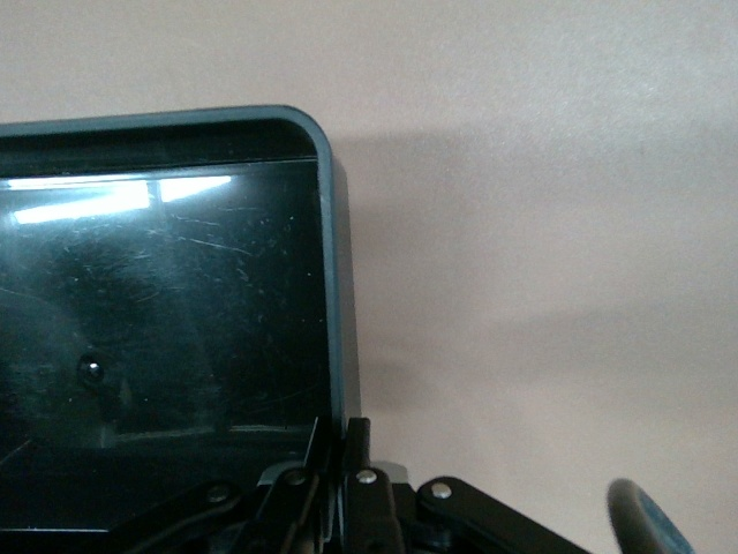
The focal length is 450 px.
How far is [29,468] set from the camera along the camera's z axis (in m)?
0.237

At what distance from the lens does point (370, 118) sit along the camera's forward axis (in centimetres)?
21.2

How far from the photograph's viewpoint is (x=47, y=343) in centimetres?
22.9

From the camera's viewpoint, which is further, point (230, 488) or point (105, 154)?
point (105, 154)

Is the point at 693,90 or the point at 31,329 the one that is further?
the point at 31,329

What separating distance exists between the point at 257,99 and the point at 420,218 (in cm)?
9.7

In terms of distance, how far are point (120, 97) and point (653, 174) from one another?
0.850 ft

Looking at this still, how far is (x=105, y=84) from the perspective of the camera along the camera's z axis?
0.217m

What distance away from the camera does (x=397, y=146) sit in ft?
0.701

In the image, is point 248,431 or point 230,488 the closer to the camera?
point 230,488

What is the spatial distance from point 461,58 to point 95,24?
0.175 meters

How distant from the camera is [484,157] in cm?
21.2

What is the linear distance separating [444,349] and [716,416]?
147 millimetres

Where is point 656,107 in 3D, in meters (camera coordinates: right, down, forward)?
(0.130, -0.078, 0.201)

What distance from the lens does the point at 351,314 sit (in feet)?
0.566

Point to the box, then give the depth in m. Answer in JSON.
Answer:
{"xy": [160, 336], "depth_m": 0.225}

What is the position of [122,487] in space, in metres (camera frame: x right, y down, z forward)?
(-0.132, 0.110, 0.233)

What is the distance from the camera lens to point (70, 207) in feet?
0.697
